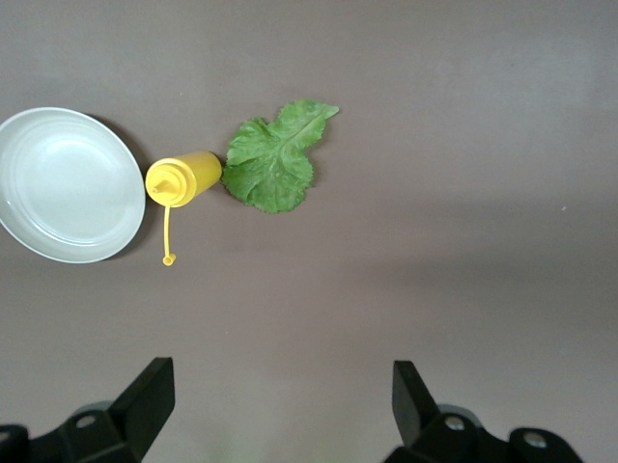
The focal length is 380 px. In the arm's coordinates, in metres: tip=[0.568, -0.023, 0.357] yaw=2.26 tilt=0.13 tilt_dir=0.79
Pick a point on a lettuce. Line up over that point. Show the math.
Lettuce: at (275, 160)
Going straight down, the gripper lands at: (297, 214)
Gap right in the image ≈ -0.025 m
Gap up in the image ≈ 0.074 m
Image right, in the arm's axes = (cos(yaw), sin(yaw)) = (cos(2.26), sin(2.26)) = (-0.636, 0.772)
Image up, in the arm's axes = (-sin(yaw), cos(yaw)) = (-0.772, -0.636)
Move = gap right × image right + gap up × image up = -0.025 × (-0.636, 0.772) + 0.074 × (-0.772, -0.636) = (-0.041, -0.066) m
Goal = tip + move = (0.568, -0.023) + (-0.041, -0.066) = (0.527, -0.089) m
Length of the move = √((-0.041)² + (-0.066)²) = 0.078 m
Lined up before the move (within 0.02 m)? 0.078 ≥ 0.02, so no
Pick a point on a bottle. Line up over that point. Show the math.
Bottle: at (182, 180)
Going straight down, the gripper lands at: (297, 214)
Gap right in the image ≈ -0.103 m
Gap up in the image ≈ 0.063 m
Image right, in the arm's axes = (cos(yaw), sin(yaw)) = (cos(2.26), sin(2.26)) = (-0.636, 0.772)
Image up, in the arm's axes = (-sin(yaw), cos(yaw)) = (-0.772, -0.636)
Move = gap right × image right + gap up × image up = -0.103 × (-0.636, 0.772) + 0.063 × (-0.772, -0.636) = (0.017, -0.120) m
Goal = tip + move = (0.568, -0.023) + (0.017, -0.120) = (0.585, -0.143) m
Length of the move = √(0.017² + (-0.120)²) = 0.121 m
Lined up before the move (within 0.02 m)? 0.121 ≥ 0.02, so no
